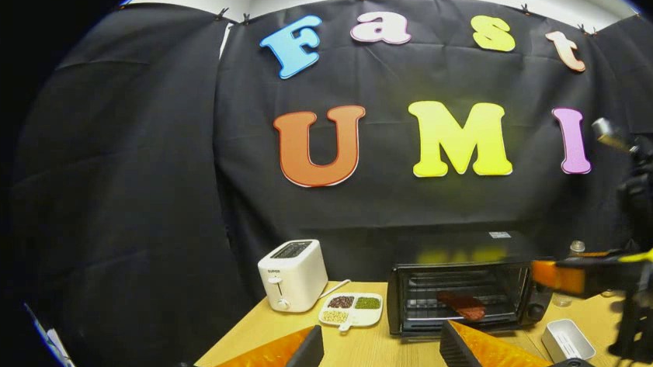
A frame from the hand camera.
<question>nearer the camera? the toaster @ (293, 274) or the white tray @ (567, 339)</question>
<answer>white tray</answer>
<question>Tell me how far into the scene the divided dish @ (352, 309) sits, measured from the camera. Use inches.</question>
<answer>19.4</answer>
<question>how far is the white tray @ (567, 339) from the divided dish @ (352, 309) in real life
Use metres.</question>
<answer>0.485</answer>
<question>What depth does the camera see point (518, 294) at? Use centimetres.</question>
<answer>31.7</answer>
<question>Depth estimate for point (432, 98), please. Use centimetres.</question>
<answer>71.2</answer>
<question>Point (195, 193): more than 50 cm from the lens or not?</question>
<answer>Yes.</answer>
